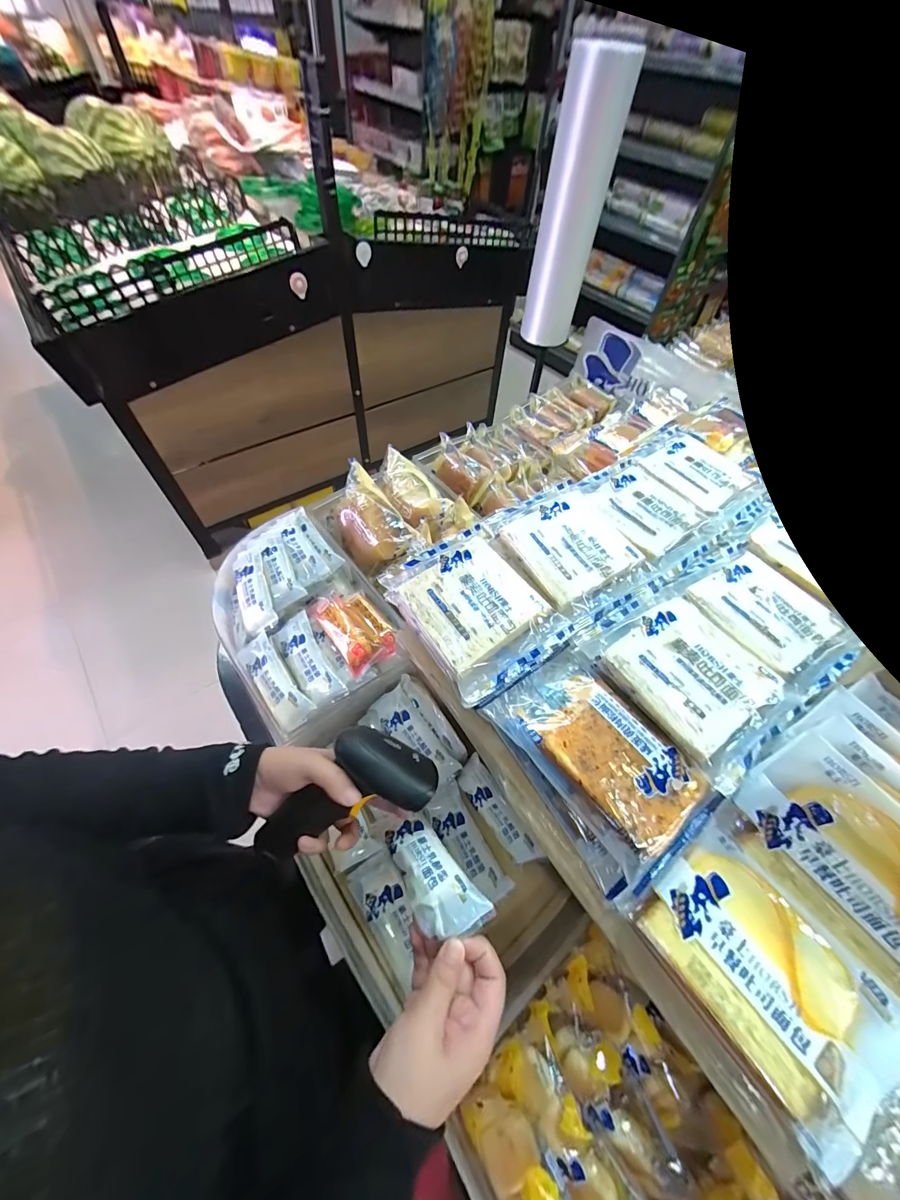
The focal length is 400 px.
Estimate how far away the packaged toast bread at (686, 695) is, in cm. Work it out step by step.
Edges: (636, 621), (760, 748)
Physical size ~ 14.0 cm
Size in pixels = sqrt((760 - 636)**2 + (748 - 621)**2) = 177 px
Distance = focal length * physical size / size in pixels = 400 * 14.0 / 177 = 31.6 cm
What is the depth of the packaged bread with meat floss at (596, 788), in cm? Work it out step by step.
Edges: (542, 665), (672, 857)
Physical size ~ 17.5 cm
Size in pixels = sqrt((672 - 542)**2 + (857 - 665)**2) = 232 px
Distance = focal length * physical size / size in pixels = 400 * 17.5 / 232 = 30.2 cm
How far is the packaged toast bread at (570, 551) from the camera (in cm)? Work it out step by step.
Edges: (536, 505), (605, 587)
Physical size ~ 10.3 cm
Size in pixels = sqrt((605 - 536)**2 + (587 - 505)**2) = 107 px
Distance = focal length * physical size / size in pixels = 400 * 10.3 / 107 = 38.5 cm
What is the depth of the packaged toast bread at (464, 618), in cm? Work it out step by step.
Edges: (426, 549), (523, 679)
Physical size ~ 14.4 cm
Size in pixels = sqrt((523 - 426)**2 + (679 - 549)**2) = 162 px
Distance = focal length * physical size / size in pixels = 400 * 14.4 / 162 = 35.6 cm
